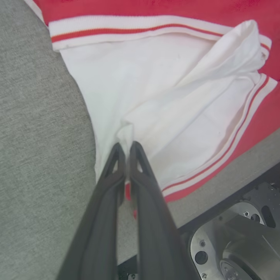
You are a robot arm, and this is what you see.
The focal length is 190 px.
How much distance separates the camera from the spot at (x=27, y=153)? 13.1 cm
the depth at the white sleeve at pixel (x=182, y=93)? 14.4 cm
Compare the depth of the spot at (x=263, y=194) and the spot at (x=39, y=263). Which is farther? the spot at (x=263, y=194)
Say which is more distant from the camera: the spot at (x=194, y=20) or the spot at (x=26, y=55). the spot at (x=194, y=20)
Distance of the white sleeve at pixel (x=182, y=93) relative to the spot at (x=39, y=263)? 16.4 cm
